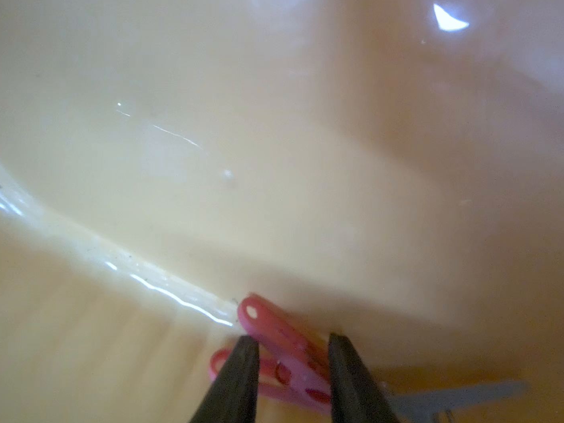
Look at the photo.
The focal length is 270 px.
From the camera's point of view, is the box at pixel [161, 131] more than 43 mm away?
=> Yep
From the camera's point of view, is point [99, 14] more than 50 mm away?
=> Yep
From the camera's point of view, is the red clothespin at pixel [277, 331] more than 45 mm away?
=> Yep
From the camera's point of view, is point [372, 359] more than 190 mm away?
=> Nope
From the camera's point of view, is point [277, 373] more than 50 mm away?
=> Yep
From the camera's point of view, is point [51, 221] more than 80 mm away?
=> Yep
